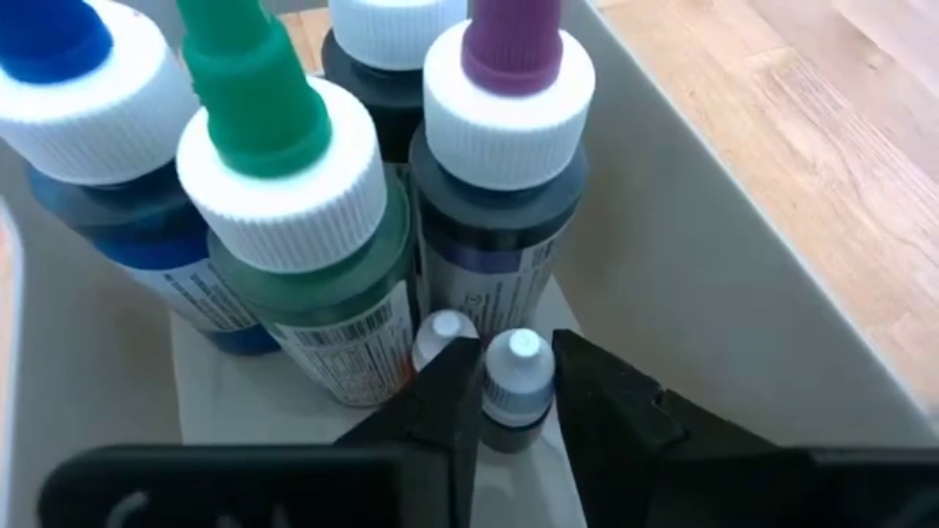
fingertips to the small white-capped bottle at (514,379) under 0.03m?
Yes
